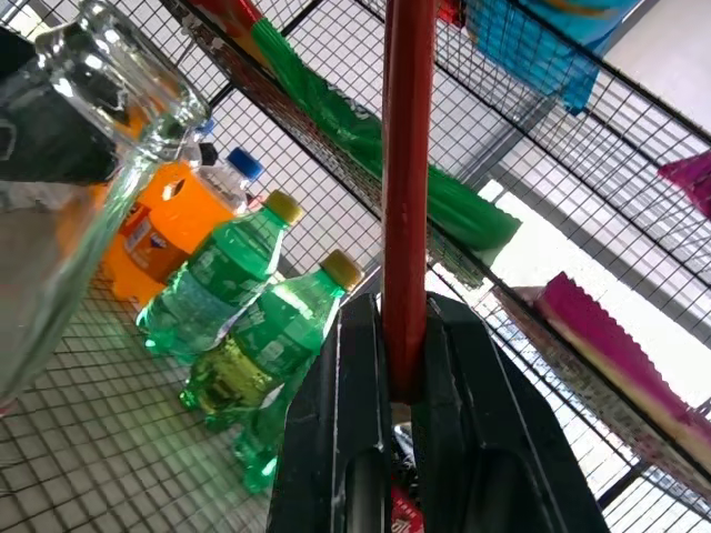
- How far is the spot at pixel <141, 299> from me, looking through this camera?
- Depth: 36.6 cm.
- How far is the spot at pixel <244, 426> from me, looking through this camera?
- Depth: 31.8 cm.
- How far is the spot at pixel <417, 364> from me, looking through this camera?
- Depth: 7.6 cm.
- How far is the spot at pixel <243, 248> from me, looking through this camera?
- Depth: 33.5 cm.
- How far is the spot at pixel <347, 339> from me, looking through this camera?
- Depth: 7.6 cm.
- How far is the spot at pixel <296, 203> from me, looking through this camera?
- Depth: 35.3 cm.
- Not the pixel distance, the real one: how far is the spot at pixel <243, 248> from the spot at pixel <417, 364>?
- Best guess: 27.7 cm.
